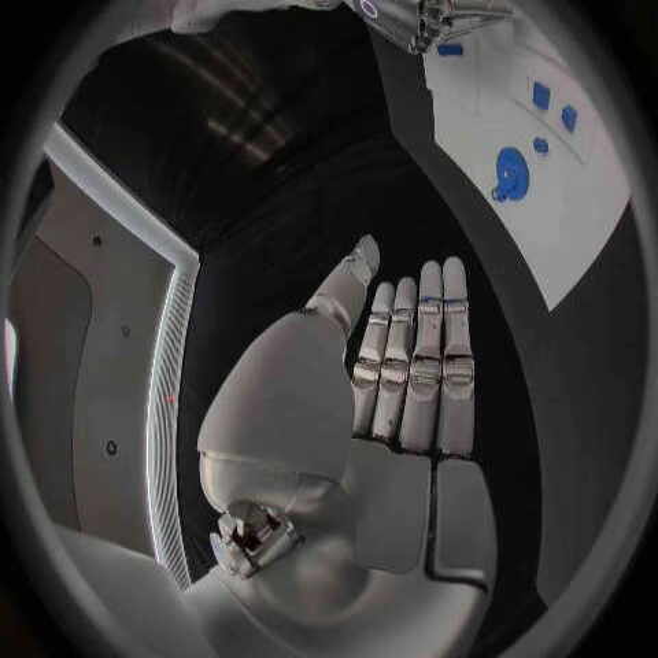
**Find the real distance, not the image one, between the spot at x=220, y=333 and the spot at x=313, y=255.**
I'd say 76 centimeters.

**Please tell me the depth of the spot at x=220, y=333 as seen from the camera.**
Looks like 111 centimeters.

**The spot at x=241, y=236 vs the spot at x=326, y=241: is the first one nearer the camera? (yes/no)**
No.

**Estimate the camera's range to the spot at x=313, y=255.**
Looks like 90 centimeters.

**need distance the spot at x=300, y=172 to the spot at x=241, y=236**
Estimated: 57 centimeters.

